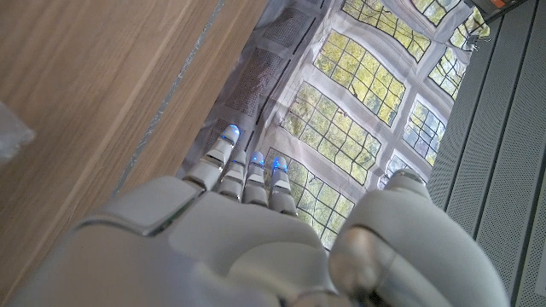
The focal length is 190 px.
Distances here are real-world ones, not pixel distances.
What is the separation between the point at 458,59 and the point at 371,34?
0.44 m

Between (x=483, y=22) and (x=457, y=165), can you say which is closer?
(x=483, y=22)

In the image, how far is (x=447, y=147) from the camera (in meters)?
1.50

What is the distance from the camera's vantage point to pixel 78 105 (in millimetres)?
178

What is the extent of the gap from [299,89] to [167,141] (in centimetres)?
38.7

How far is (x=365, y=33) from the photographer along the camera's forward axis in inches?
26.21

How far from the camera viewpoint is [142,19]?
20.1cm

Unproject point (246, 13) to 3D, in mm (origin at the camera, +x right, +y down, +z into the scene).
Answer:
(-78, -356, 496)

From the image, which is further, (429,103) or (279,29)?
(429,103)

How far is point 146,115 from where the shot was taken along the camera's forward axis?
0.28 metres

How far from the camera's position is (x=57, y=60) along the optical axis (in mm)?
145

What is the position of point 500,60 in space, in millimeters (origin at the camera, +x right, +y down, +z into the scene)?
(1715, -703, 1454)

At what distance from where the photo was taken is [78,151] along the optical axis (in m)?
0.20

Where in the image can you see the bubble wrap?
(10, 133)

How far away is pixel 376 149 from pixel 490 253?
1.02 metres

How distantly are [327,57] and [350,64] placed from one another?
82 millimetres

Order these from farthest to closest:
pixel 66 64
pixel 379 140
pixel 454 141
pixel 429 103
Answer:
pixel 454 141
pixel 429 103
pixel 379 140
pixel 66 64

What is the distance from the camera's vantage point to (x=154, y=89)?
0.28 meters
